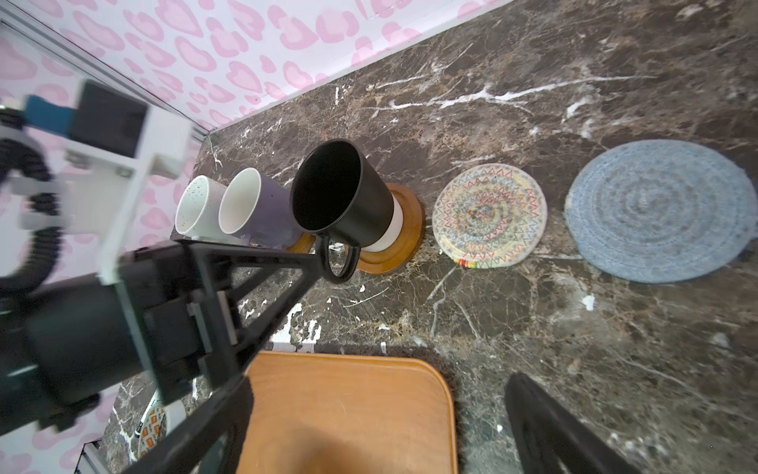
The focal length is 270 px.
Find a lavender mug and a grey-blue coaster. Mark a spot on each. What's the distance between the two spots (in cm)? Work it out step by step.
Lavender mug: pixel (256, 216), depth ≈ 32.8 cm
Grey-blue coaster: pixel (661, 211), depth ≈ 19.9 cm
Gap across the image ≈ 36.1 cm
Depth gap = 32.8 - 19.9 = 12.9 cm
Straight-line distance = √(gap across the image² + depth gap²) = √(36.1² + 12.9²) = 38.3 cm
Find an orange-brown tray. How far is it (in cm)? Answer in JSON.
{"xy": [348, 413], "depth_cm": 28.4}
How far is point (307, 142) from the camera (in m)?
0.471
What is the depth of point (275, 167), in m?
0.504
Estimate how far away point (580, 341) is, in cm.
20.6
